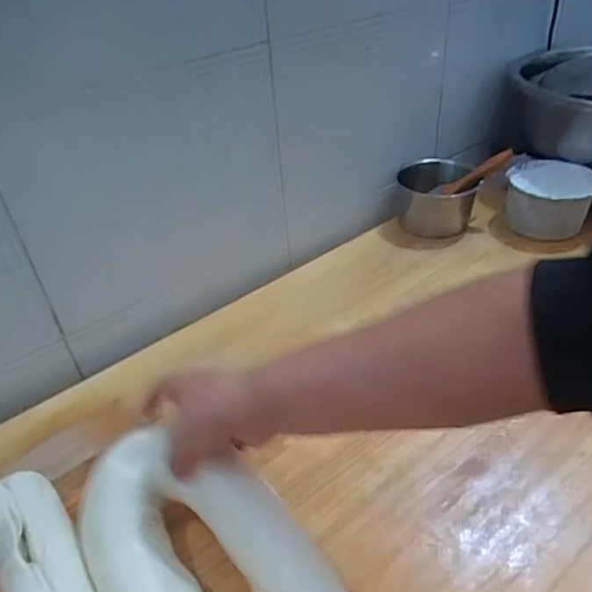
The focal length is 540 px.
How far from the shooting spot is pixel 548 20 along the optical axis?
0.964 m

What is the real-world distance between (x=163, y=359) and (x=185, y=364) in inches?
1.00

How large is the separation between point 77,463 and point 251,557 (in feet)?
0.748

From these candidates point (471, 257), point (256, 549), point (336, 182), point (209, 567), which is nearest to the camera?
point (256, 549)

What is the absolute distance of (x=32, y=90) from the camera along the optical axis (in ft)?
2.056

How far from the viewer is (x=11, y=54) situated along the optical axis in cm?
59.2

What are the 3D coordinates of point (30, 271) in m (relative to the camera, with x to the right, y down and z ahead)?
(-0.274, -0.025, 0.562)

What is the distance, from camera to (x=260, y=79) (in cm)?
63.4

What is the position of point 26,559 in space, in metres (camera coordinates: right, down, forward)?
(-0.205, 0.201, 0.403)

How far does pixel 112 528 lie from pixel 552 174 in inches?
30.22

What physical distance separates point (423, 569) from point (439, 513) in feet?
0.180

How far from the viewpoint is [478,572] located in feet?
1.372

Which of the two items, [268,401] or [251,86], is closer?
[268,401]

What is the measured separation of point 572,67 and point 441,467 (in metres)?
0.716

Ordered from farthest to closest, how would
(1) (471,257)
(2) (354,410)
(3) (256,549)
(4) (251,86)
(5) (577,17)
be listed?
(5) (577,17) → (1) (471,257) → (4) (251,86) → (3) (256,549) → (2) (354,410)

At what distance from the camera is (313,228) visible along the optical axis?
0.917 meters

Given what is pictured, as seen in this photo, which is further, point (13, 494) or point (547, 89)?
point (547, 89)

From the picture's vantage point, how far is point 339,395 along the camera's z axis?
0.352 m

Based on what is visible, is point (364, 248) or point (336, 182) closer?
point (364, 248)

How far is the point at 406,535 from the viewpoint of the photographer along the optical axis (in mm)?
445

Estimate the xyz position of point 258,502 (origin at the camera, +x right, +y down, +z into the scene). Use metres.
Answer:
(-0.029, 0.159, 0.406)

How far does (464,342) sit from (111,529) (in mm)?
301

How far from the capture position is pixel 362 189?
0.886 m
